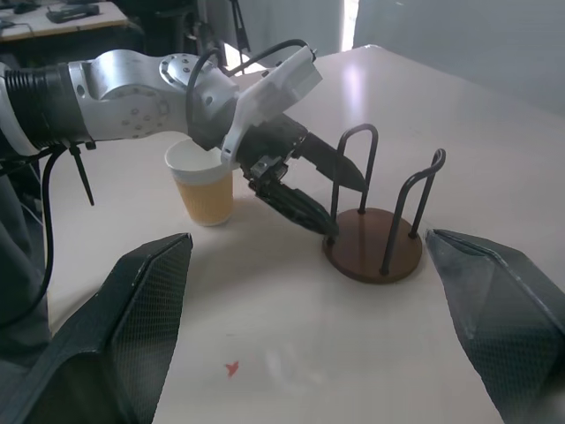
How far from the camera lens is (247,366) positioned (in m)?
0.284

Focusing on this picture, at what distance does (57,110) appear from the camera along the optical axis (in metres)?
0.266

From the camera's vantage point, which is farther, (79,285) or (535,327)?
(79,285)

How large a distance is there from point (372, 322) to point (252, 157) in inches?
7.14

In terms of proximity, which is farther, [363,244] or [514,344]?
[363,244]

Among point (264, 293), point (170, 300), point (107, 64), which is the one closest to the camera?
point (170, 300)

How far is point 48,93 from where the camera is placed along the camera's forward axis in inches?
10.29

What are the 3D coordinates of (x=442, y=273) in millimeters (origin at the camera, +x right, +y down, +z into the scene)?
(44, 16, 93)

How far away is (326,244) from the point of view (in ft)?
1.223

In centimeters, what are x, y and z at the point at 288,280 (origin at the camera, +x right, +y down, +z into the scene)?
(1.0, 6.8, 34.8)

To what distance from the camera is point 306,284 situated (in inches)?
13.53

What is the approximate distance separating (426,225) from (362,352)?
0.177m

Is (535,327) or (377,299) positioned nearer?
(535,327)

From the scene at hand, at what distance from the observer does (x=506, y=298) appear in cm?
6.9

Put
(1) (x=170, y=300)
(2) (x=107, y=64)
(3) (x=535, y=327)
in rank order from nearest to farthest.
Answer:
(3) (x=535, y=327), (1) (x=170, y=300), (2) (x=107, y=64)

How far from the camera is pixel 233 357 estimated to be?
0.949 feet

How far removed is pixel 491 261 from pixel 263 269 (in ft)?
0.966

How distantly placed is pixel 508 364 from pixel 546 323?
1.4 centimetres

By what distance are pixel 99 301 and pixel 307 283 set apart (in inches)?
11.49

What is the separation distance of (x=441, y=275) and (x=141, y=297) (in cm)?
7.5

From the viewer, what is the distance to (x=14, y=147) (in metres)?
0.270

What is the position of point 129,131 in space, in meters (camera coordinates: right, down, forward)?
(-0.124, -0.068, 0.291)

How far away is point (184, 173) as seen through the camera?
357 mm
